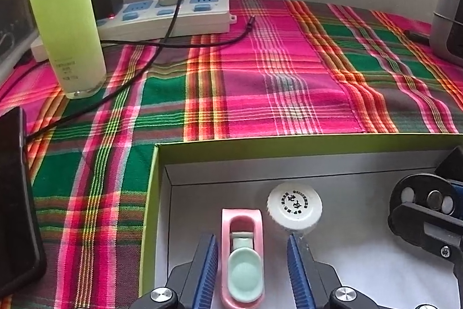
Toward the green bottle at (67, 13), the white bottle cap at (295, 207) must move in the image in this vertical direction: up.
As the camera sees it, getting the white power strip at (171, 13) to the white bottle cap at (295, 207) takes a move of 10.7 centimetres to the right, 18.6 centimetres down and 12.8 centimetres back.
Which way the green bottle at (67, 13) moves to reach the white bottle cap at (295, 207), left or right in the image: right.
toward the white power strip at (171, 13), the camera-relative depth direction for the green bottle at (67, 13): farther
